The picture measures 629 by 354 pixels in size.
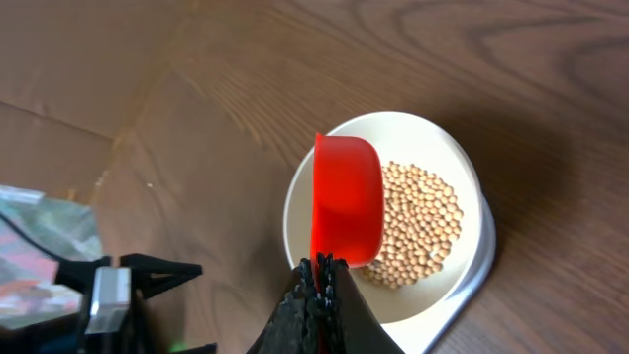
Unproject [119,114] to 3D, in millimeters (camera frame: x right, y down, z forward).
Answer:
(-513, -164, 833)

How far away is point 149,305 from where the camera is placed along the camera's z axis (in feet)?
1.900

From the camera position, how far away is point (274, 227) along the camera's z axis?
1.466 ft

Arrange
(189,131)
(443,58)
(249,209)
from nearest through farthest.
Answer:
1. (443,58)
2. (249,209)
3. (189,131)

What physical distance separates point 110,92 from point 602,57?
3.044ft

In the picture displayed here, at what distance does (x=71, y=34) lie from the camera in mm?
696

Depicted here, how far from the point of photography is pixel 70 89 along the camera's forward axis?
0.747 m

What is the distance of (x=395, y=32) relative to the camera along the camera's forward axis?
1.347 feet

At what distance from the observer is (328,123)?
1.437 ft

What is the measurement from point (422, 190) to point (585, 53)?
0.610ft

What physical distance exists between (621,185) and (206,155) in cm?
56.0

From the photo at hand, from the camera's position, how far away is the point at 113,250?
0.725 meters

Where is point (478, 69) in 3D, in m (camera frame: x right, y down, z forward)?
(0.171, -0.111, 0.334)

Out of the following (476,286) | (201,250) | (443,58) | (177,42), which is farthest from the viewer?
(177,42)

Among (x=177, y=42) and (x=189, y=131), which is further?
(x=177, y=42)

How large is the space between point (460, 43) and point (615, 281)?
0.854ft

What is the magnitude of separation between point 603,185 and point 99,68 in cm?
93.7

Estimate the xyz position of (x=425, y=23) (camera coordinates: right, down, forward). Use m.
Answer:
(0.134, -0.186, 0.388)

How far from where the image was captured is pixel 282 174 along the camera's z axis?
1.525ft

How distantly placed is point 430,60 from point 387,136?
0.477 ft

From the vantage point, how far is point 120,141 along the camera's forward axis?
86.0 cm

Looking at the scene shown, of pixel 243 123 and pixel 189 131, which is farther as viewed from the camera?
pixel 189 131

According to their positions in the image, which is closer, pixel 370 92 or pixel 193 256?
pixel 370 92
